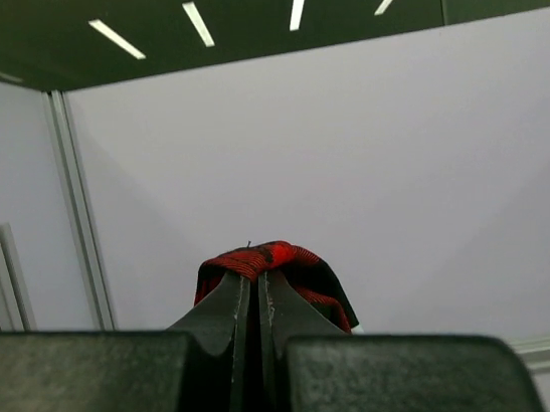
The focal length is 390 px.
Operator: Checking: how far is pixel (504, 123) from my camera right now, in inches? A rough figure will do.
Robot: 27
Operator: how far away is pixel (284, 68) from the camera in this shot
Report lengths in inches. A rough figure will do.
Robot: 27
Operator: How far from the camera would you say pixel (128, 178) is, in inches? A rough figure will do.
Robot: 28
Operator: Pixel (277, 139) to pixel (504, 123), how far, in inches? A rough figure will do.
Robot: 15
Operator: How far apart are pixel (349, 148) and pixel (454, 113) in real space, point to point, in inches? A rough figure will do.
Robot: 7
Operator: What is the depth value of pixel (349, 148), in inches? A rough figure will do.
Robot: 27
Operator: Find the distance between pixel (277, 139) and the camera. Report lengths in inches. A rough figure will do.
Robot: 27
